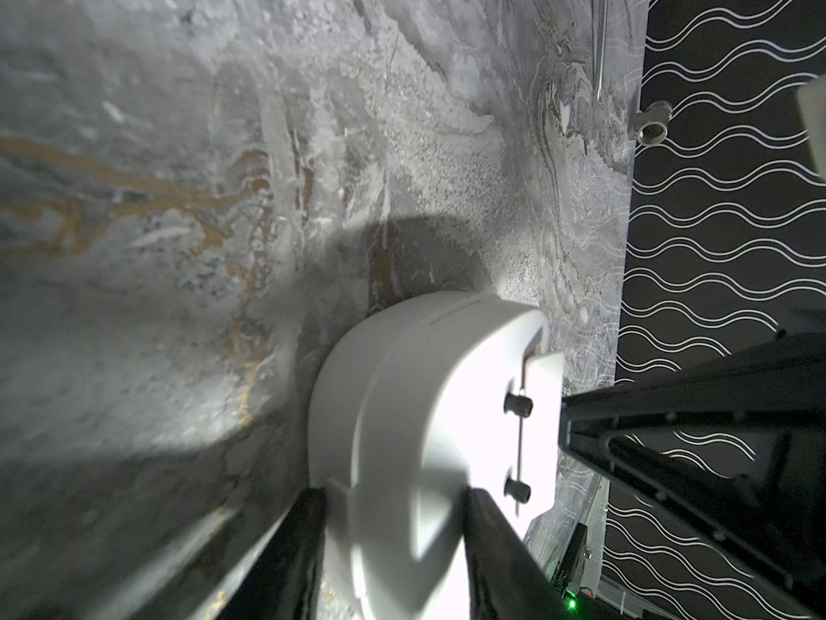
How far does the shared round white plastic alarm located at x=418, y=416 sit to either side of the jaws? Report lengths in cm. right 0.5 centimeters
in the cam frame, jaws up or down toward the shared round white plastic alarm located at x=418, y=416 up
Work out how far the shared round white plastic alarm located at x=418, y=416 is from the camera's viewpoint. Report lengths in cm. 7.9 centimeters
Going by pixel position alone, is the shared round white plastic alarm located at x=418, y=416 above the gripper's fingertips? yes
